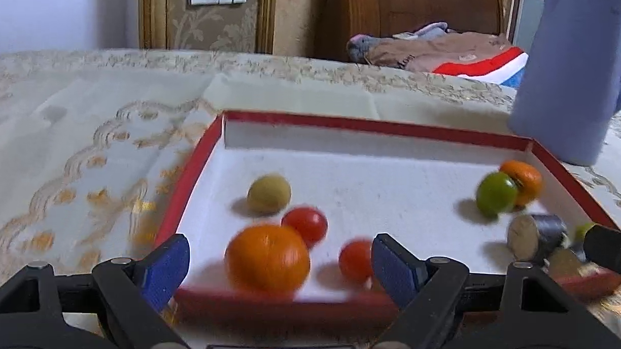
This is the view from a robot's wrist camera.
Input: Which direction, left or right as seen in the image, should the yellow-green fruit at <269, 193> be nudged to get it farther from the tall blue jug at <570, 94>?
Output: Left.
Input: Suppose the red-rimmed white tray at <404, 181> gets nudged to the right in the picture; would it end up more centred?
Output: No.
Input: Seen from the camera, in which direction would pushing the red tomato at <308, 220> sideways never bring it nearer to the tall blue jug at <570, 94>: right or left?
Output: Left.
Input: Which would a tape measure from the camera show a bigger reading for, the tall blue jug at <570, 94> or the red tomato at <308, 220>?
Output: The tall blue jug.
